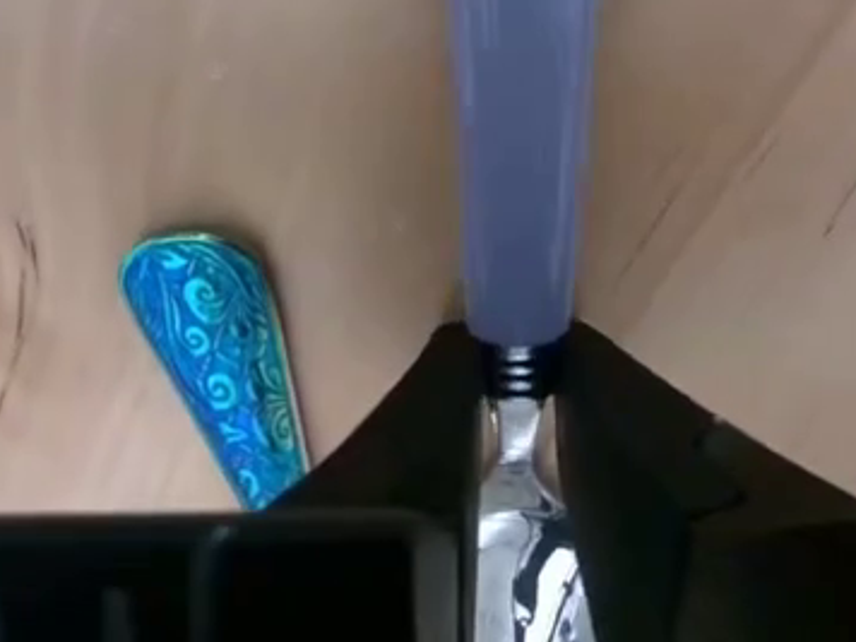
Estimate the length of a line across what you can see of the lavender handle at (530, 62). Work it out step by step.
True span ≈ 1.5 cm
Edges: (453, 62), (590, 62)
Span in pixels = 590 − 453 = 137 px
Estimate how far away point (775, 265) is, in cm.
10.1
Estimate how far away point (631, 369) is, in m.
0.089
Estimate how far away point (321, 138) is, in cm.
9.4
